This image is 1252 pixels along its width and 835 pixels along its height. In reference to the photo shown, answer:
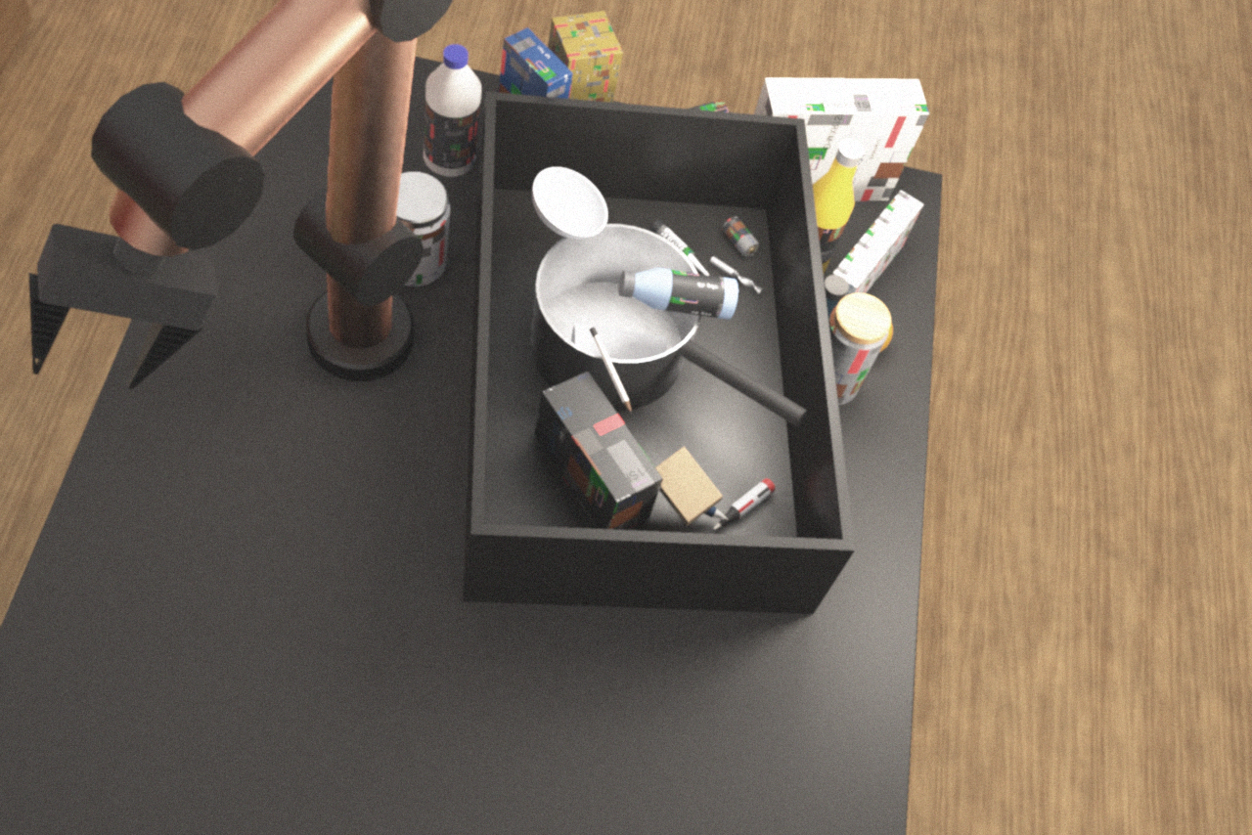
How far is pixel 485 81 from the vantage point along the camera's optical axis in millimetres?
1991

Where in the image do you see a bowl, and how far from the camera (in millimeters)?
[568, 203], 1743 millimeters

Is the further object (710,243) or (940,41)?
(940,41)

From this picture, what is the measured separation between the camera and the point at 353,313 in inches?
64.46

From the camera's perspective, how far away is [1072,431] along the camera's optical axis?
9.451 ft

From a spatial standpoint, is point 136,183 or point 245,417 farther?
point 245,417

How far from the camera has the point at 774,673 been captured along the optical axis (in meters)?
1.60

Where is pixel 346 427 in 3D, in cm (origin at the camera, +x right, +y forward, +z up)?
(-32.7, 168.2, -1.2)

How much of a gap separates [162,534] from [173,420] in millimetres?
145

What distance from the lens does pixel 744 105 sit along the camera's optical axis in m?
3.21

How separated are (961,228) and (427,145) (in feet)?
5.22

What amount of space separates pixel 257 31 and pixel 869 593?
0.92m

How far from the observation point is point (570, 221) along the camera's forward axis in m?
1.73

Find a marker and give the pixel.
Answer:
(747,502)

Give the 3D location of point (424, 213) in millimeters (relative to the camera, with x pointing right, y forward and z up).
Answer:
(-237, 1695, 241)

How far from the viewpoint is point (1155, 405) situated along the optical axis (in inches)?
115.97

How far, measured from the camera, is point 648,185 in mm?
1894

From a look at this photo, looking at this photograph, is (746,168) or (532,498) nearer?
(532,498)

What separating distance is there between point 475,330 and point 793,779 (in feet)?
2.01
